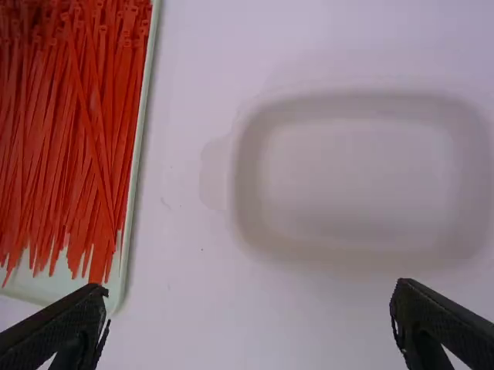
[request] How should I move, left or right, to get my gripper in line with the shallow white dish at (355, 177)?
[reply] Right
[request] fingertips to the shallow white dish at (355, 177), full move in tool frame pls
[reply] Right 8.9 cm; down 3.0 cm; forward 16.3 cm
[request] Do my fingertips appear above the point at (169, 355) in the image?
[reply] Yes
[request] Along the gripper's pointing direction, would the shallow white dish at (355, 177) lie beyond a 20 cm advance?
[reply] No
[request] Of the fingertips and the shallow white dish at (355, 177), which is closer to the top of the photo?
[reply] The shallow white dish at (355, 177)
